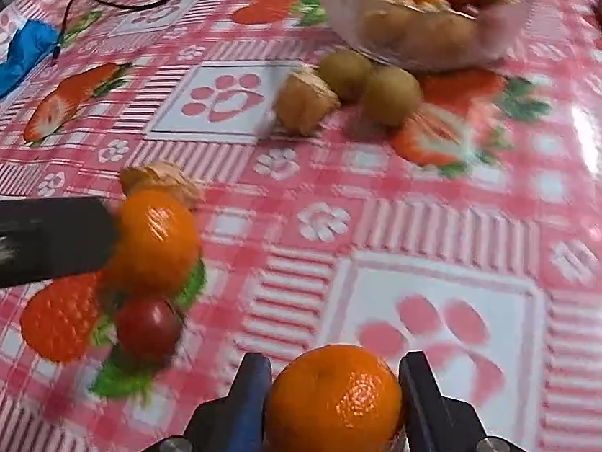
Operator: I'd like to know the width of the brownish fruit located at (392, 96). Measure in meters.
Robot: Looks like 0.02m.
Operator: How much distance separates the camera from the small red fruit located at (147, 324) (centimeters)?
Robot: The small red fruit located at (147, 324) sits about 13cm away.
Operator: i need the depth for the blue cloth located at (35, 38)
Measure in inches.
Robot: The depth is 12in.
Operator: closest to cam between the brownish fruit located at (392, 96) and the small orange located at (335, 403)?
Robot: The small orange is closer to the camera.
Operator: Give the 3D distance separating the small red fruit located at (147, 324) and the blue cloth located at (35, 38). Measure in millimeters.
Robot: Just about 348mm.
